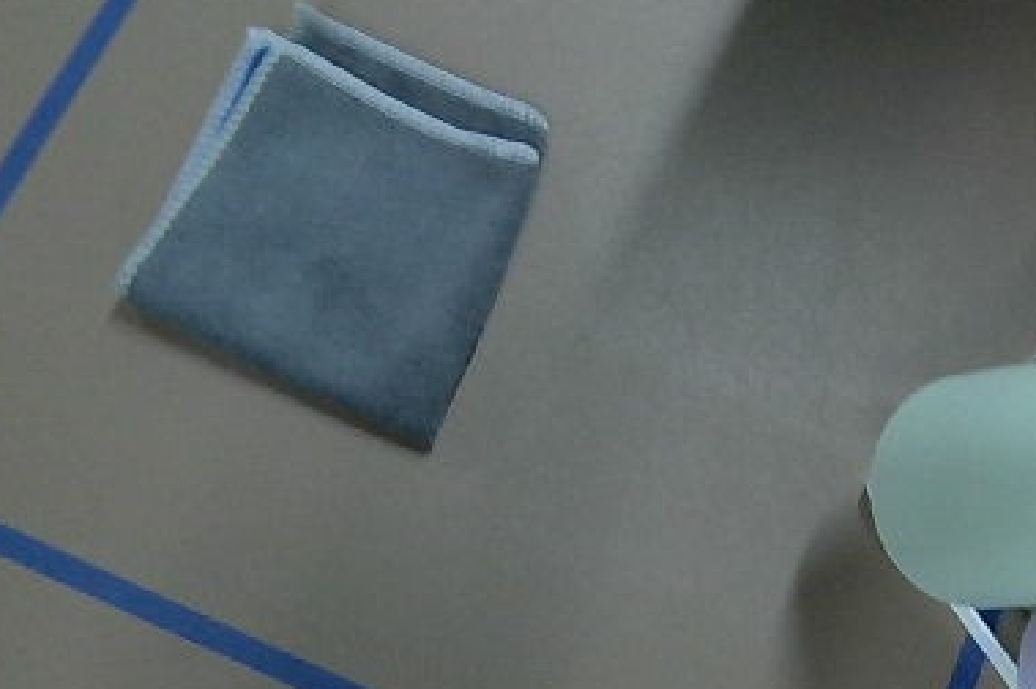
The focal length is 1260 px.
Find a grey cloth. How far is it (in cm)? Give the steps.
Position in the image: (329, 241)
Endpoints: (269, 373), (420, 63)
Apparent span = sqrt((420 - 269)**2 + (373 - 63)**2) = 345 px
Actual span ~ 13.4 cm
Depth = focal length * actual span / apparent span = 1260 * 13.4 / 345 = 48.9 cm
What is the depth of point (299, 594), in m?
0.449
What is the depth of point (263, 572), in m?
0.449
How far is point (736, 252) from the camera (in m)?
0.496
